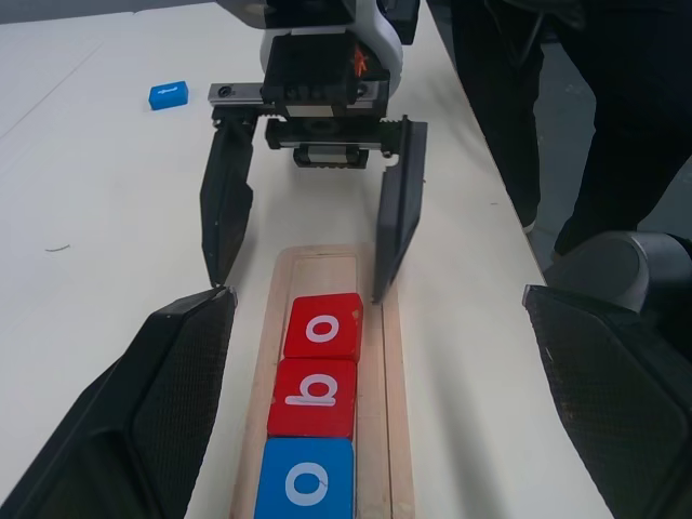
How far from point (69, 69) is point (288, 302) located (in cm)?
44.5

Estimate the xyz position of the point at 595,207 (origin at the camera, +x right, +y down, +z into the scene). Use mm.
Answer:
(488, -112, 829)

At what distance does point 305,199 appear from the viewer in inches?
10.22

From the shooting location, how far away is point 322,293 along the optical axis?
20.3cm

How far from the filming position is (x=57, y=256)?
0.250m

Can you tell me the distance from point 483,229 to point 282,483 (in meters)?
0.158

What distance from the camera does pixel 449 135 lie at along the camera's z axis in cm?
29.1

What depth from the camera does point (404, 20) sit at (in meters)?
0.187

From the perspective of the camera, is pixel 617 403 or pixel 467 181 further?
pixel 467 181

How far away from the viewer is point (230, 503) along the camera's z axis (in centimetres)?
14.6

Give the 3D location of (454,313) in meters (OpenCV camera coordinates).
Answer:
(0.049, 0.022, 0.192)

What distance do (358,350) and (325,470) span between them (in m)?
0.048

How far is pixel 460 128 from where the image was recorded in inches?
11.64

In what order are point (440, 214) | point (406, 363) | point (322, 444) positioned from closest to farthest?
point (322, 444)
point (406, 363)
point (440, 214)

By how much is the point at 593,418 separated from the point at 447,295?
4.83 inches

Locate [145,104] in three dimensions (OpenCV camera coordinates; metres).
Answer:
(-0.181, -0.145, 0.380)

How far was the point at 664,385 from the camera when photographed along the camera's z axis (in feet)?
0.200

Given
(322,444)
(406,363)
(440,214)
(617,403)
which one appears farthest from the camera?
(440,214)

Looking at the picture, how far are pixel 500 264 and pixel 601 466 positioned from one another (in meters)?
0.142

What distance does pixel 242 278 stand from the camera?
221 mm

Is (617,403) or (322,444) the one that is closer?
(617,403)

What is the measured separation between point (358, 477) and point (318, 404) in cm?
2.8

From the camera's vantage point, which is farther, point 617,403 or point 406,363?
point 406,363
